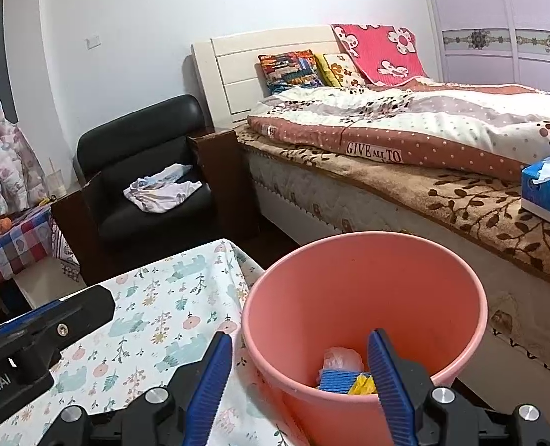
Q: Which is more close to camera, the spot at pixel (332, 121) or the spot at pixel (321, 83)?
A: the spot at pixel (332, 121)
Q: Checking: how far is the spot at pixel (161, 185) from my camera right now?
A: ~4.5 feet
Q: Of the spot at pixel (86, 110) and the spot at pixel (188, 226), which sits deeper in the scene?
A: the spot at pixel (86, 110)
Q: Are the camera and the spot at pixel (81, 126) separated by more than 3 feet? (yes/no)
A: yes
